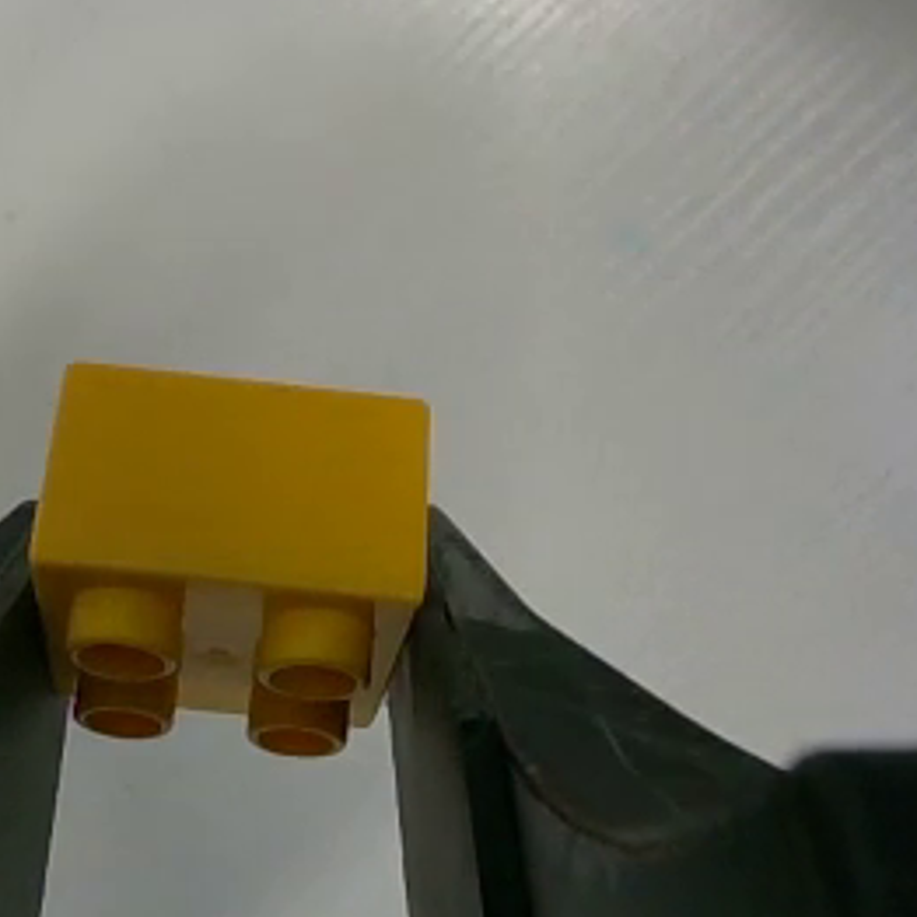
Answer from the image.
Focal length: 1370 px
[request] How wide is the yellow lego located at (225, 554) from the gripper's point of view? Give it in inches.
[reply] About 1.2 in.
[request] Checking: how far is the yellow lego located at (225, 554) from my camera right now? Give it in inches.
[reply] About 4.3 in.
